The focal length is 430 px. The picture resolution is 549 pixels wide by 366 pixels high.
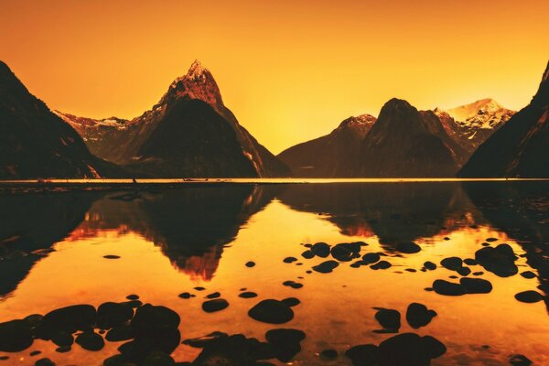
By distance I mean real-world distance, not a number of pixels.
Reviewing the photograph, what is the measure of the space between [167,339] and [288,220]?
3911cm

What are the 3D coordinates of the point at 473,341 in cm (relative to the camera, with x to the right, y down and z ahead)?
(625, 498, 1352)

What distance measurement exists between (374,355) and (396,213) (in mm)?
48929

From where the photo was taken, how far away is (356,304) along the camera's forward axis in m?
17.5

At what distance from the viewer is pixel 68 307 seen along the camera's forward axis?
49.2ft

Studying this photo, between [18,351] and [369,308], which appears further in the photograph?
[369,308]

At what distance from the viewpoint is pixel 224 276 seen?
2245cm

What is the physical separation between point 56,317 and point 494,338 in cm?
1447

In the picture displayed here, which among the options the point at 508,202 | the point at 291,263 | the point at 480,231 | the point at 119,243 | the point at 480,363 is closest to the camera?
the point at 480,363

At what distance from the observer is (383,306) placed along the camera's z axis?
56.2 ft

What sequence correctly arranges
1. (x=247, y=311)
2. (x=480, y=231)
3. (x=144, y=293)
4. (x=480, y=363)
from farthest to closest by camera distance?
(x=480, y=231), (x=144, y=293), (x=247, y=311), (x=480, y=363)

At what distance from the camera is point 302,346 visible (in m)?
13.0

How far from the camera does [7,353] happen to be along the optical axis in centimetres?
1233

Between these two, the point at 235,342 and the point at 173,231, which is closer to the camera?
the point at 235,342

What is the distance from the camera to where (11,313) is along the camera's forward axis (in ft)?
53.3

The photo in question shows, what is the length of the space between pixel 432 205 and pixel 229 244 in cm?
5355

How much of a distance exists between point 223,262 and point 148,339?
1293cm

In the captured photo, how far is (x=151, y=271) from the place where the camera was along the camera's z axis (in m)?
23.7

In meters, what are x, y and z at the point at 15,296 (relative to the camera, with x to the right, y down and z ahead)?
(-11.19, 4.87, 18.58)

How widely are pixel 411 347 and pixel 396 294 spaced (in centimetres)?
740

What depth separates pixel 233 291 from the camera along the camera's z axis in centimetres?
1945

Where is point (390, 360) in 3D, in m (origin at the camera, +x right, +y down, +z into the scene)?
(3.08, 4.71, 11.46)

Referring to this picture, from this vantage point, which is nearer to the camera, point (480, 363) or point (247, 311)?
point (480, 363)
